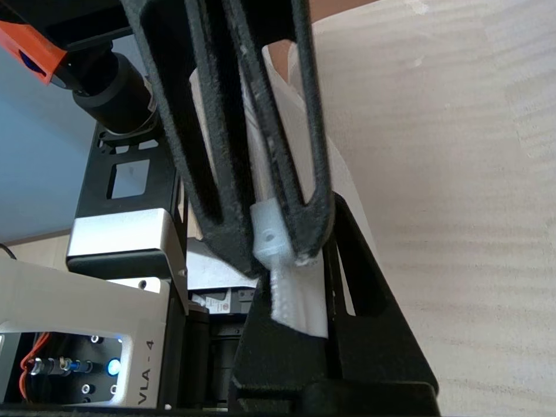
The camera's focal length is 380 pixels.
the surface at [486, 326] further from lens than the surface at [156, 212] Nope.
Work out how far the surface at [156, 352] is from the camera's viewpoint. 41.1 centimetres.
I'd like the distance from the camera to the surface at [184, 368]. 46.7 centimetres.
Need depth of the surface at [128, 395] from the camera. 36.5 centimetres.
How far away does the surface at [522, 242] sit from the point where this was shot? 17.4 centimetres.
Depth of the surface at [465, 301] from the viewer? 17.4 centimetres.
